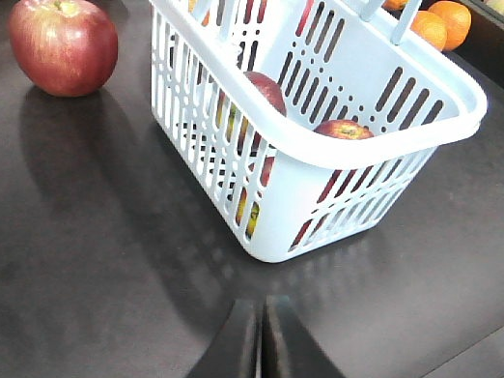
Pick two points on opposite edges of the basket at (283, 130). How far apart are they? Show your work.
Physical span ≈ 26.6 cm
Edges: (164, 130), (475, 130)
Apparent span = 475 - 164 = 311 px
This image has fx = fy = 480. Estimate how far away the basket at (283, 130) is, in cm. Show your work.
Depth = focal length × physical span / apparent span = 480 × 26.6 / 311 = 41.1 cm
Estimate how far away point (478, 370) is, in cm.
37.0
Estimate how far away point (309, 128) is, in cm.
51.2
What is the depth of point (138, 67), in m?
0.546
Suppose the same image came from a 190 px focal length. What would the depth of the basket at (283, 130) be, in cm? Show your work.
Depth = focal length × physical span / apparent span = 190 × 26.6 / 311 = 16.3 cm
